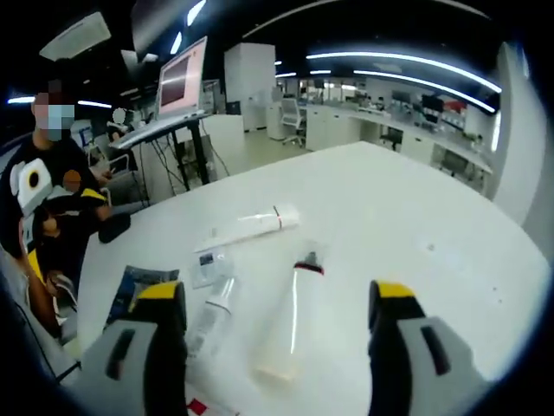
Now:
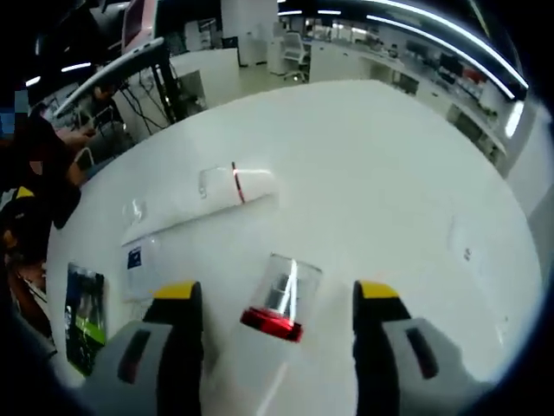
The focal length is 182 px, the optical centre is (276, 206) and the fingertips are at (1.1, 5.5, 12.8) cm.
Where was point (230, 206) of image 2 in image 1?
[272, 231]
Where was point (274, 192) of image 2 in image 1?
[300, 223]
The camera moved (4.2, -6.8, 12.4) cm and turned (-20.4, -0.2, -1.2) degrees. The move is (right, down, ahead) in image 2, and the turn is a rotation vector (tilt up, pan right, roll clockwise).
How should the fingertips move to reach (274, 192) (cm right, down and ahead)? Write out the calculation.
In image 1: (300, 223)
Lens distortion: small
Corrected for the turn = (300, 223) rotated by (20.4, 0.2, 1.2) degrees = (302, 158)
Disparity in y = 158 − 192 = -34 px
Pixels from centre = 158 − 206 = -48 px
Depth = (focal length × move down − pixels from centre × move ahead) / disparity = (182 × (-6.8) − (-48) × 12.4) / (-34) = (-1237.6 − (-595.2)) / (-34) = -642.4 / (-34) = 18.9 cm
Right of the camera = (x − centre x) × depth / focal length = (274 − 276) × 18.9 / 182 = -0.2 cm
Down from the camera = (y − centre y) × depth / focal length = (192 − 206) × 18.9 / 182 = -1.5 cm
Offset = (right, down, depth) − fingertips = (-0.2, -1.5, 18.9) − (1.1, 5.5, 12.8) = (-1.3, -7.0, 6.1) cm
Would closing now pinch that exact spot? no
